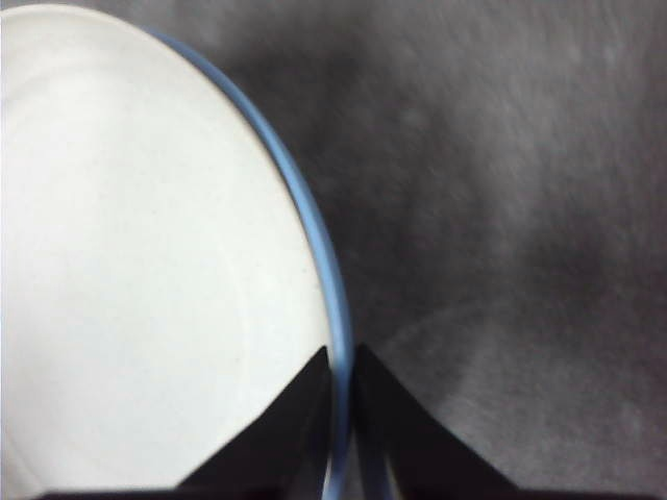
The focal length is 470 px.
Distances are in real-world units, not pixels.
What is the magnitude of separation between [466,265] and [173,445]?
12.2 cm

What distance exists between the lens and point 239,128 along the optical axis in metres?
0.14

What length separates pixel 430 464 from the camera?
7.1 cm

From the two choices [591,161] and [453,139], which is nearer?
[591,161]

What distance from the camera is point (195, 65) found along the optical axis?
0.13 metres

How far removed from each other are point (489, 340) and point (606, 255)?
45 millimetres

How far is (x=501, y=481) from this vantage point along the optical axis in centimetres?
6.7

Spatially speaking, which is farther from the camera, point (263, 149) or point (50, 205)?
point (50, 205)

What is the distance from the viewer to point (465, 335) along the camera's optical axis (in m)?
0.16

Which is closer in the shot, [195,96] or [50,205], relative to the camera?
[195,96]

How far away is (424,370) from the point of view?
0.538ft

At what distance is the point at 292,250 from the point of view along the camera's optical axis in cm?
14.3

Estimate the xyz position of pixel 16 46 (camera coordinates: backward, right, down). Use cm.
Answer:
(-15.7, -10.9, -6.8)

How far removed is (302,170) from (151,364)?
9.6 cm

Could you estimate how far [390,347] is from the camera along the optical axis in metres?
0.17

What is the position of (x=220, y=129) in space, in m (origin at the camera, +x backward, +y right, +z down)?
(-0.147, -0.038, -0.037)

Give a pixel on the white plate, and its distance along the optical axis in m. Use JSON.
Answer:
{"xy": [137, 261], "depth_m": 0.168}

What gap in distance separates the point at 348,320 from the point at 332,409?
0.02 m
